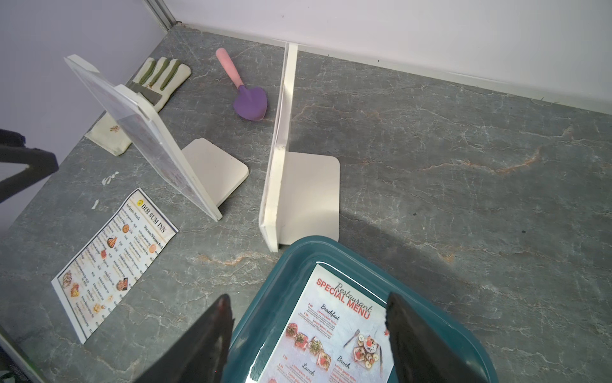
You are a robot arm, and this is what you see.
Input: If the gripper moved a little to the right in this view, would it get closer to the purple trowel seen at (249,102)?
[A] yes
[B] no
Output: [B]
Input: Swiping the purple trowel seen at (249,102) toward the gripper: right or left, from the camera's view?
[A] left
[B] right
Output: [B]
